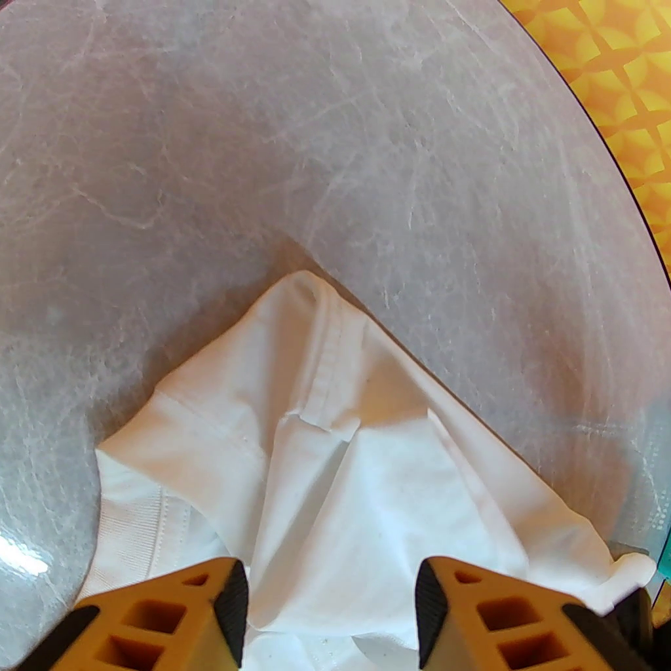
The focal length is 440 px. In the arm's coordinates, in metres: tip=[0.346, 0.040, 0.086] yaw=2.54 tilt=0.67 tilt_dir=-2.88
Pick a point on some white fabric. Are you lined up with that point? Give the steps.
White fabric: at (301, 448)
Going straight down, the gripper lands at: (215, 481)
Error right in the picture: about 0.027 m
Error up in the picture: about 0.012 m
Picture right, in the arm's axes = (cos(yaw), sin(yaw)) = (cos(2.54), sin(2.54)) = (-0.824, 0.566)
Picture up, in the arm's axes = (-sin(yaw), cos(yaw)) = (-0.566, -0.824)
Move = error right * picture right + error up * picture up = 0.027 * (-0.824, 0.566) + 0.012 * (-0.566, -0.824) = (-0.029, 0.005) m
Target = tip + move = (0.346, 0.040) + (-0.029, 0.005) = (0.317, 0.045) m
Length of the move = sqrt((-0.029)^2 + 0.005^2) = 0.029 m
Lined up (within 0.02 m)? 0.029 >= 0.02, so no
